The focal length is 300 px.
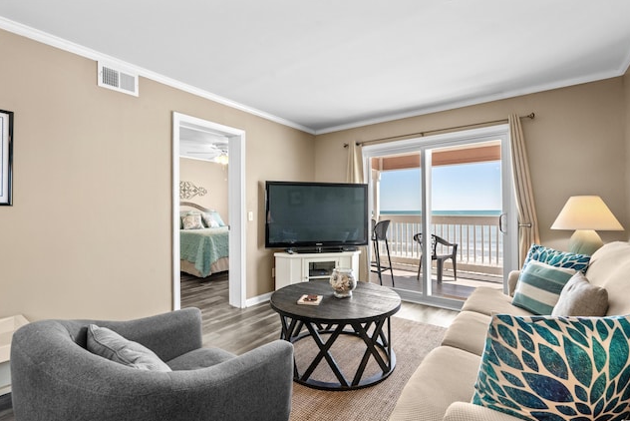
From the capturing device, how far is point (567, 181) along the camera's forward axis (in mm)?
3018

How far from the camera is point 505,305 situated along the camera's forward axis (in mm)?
2145

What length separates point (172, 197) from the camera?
10.0 ft

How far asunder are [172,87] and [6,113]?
4.38ft

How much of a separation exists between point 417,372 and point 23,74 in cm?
320

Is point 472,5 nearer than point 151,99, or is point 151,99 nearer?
point 472,5

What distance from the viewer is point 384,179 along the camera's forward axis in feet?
14.7

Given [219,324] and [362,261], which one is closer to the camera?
[219,324]

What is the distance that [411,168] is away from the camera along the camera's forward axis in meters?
4.21

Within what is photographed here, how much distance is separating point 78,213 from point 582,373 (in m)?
3.13

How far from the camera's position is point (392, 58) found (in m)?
2.61

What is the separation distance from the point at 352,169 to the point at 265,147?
1.31 m

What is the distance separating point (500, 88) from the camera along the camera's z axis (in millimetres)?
3225

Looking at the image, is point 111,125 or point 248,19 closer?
point 248,19

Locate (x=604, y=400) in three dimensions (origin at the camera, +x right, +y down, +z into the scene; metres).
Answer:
(0.75, 0.49, 0.77)

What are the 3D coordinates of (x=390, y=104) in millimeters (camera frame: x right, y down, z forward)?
(948, -1339, 3748)

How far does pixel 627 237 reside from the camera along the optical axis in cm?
271

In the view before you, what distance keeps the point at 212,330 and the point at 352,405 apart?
1756mm

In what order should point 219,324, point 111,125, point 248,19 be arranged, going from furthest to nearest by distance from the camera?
point 219,324, point 111,125, point 248,19

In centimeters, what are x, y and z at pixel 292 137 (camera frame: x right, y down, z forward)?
(-35, -113, 458)

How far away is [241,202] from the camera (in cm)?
383

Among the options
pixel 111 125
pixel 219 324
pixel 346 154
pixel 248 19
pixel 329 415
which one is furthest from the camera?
pixel 346 154

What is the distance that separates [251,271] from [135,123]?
2.17 m
